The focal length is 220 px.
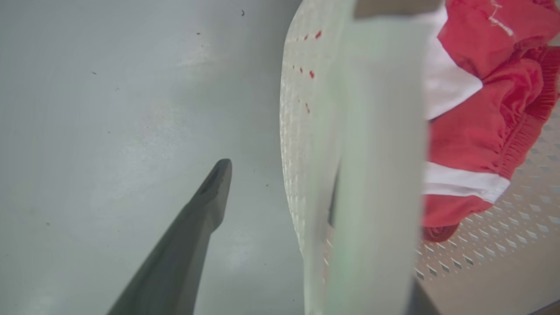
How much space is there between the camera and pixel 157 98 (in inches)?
7.38

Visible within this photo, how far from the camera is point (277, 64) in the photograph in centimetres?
18.8

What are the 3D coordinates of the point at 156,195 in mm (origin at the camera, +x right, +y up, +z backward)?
(-132, -48, -228)

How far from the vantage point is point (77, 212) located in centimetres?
22.5

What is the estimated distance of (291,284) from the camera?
31.8 cm

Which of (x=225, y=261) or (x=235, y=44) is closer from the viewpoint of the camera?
(x=235, y=44)

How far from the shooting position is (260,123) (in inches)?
8.28

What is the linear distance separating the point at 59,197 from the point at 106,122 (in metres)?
0.111

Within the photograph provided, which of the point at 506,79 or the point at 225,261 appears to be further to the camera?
the point at 225,261

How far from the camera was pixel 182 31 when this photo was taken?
0.551 feet

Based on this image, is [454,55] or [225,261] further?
[225,261]

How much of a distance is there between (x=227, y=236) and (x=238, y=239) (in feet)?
0.050

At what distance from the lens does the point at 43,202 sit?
0.711 ft

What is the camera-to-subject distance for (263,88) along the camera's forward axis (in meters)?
0.196

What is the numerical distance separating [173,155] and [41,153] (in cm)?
12.6

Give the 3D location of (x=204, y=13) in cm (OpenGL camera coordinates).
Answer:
(-5.8, 10.7, -16.4)

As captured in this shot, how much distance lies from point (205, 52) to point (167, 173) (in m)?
0.126

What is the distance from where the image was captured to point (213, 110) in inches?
7.84

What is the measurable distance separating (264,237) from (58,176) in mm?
232

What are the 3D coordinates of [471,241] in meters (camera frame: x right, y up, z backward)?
(0.188, -0.089, -0.199)

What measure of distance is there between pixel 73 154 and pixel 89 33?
0.116 m
